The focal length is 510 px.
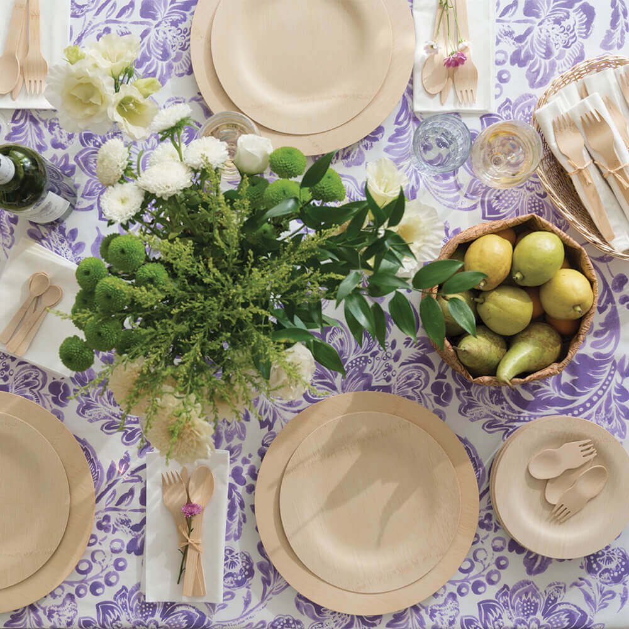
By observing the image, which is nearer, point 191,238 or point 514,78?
point 191,238

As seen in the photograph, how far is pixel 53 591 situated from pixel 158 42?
3.34ft

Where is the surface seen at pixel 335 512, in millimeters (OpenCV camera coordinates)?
(37, 353, 914)

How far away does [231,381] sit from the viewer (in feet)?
2.16

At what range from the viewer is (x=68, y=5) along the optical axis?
3.10 ft

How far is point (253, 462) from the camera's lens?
3.10 ft

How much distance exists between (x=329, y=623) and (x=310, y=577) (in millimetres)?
103

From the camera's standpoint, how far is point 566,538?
3.00ft

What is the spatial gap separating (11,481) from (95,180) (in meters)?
0.56

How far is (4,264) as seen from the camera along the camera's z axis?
3.06 ft

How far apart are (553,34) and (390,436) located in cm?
82

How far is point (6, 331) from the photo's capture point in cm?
90

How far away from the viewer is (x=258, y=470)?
3.10ft

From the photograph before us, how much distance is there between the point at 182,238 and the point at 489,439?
0.67 m

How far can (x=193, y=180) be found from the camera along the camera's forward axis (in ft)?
2.09

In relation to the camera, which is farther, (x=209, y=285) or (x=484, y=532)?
(x=484, y=532)

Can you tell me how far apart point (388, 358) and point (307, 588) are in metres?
0.43

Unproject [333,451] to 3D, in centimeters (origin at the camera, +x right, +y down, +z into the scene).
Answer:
(3, 24, 92)

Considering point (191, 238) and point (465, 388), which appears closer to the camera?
point (191, 238)

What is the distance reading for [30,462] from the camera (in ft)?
2.95

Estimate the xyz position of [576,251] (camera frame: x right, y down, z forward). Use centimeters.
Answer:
(43, -10, 84)
